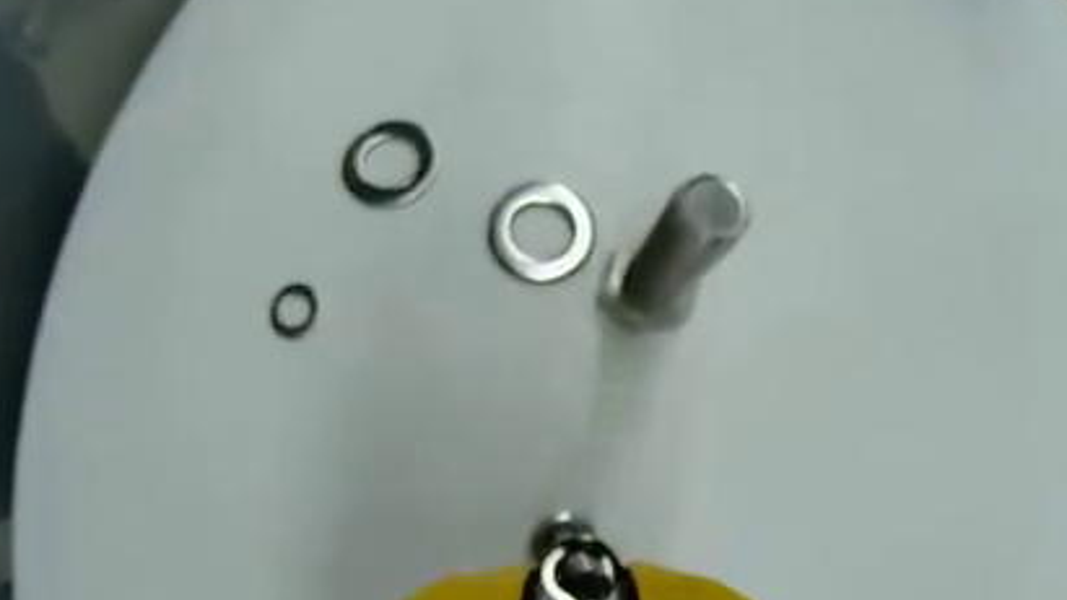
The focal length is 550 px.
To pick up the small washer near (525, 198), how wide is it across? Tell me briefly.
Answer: 3.4 cm, roughly.
